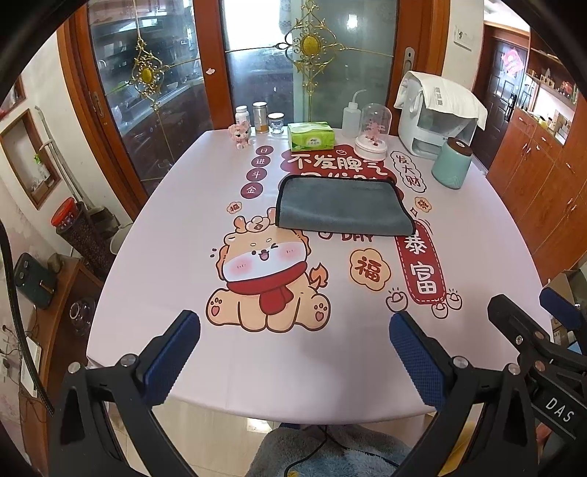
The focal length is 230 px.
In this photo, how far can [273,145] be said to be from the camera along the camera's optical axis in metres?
0.681

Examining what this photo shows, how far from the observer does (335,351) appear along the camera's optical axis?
0.318 meters

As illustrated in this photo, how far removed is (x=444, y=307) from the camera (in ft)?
1.135

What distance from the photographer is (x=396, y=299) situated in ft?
1.195

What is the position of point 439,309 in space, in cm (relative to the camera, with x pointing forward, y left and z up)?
(34.5, -27.5, -11.3)

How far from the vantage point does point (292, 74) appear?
63.8cm

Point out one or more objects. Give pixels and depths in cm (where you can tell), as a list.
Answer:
- covered white appliance [437,110]: 47.2 cm
- pink figurine [240,135]: 64.7 cm
- squeeze bottle [350,114]: 64.7 cm
- grey towel [343,206]: 48.6 cm
- pink printed tablecloth [183,264]: 41.6 cm
- glass dome [374,128]

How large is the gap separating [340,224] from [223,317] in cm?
28.3

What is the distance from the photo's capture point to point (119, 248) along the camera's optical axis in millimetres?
1182

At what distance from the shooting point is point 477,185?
580mm

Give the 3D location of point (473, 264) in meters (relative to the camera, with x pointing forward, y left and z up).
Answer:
(0.398, -0.422, -0.036)

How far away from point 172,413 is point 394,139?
156.6cm

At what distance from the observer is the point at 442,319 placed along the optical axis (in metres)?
0.333

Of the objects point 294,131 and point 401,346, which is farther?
point 294,131

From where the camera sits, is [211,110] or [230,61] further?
[211,110]

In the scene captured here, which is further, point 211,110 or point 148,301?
point 211,110

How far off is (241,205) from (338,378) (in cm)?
41.2

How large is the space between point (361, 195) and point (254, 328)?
0.380 m
